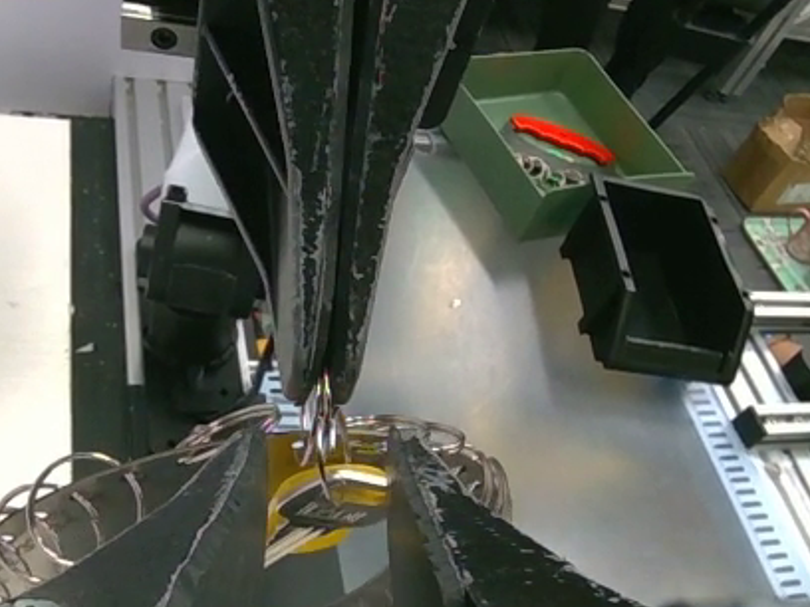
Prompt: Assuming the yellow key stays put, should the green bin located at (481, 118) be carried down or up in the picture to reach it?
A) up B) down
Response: B) down

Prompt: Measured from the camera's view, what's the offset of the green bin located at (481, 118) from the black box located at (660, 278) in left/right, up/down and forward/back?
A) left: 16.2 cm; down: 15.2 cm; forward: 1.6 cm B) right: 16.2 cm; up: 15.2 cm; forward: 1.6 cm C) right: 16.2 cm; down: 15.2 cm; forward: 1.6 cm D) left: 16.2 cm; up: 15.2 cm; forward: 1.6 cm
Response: D) left: 16.2 cm; up: 15.2 cm; forward: 1.6 cm

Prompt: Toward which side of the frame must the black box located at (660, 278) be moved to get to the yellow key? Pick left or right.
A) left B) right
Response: A) left

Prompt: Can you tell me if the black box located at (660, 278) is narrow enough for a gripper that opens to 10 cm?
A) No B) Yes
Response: A) No

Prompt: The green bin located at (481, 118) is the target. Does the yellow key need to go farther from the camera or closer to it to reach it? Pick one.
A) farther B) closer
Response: A) farther

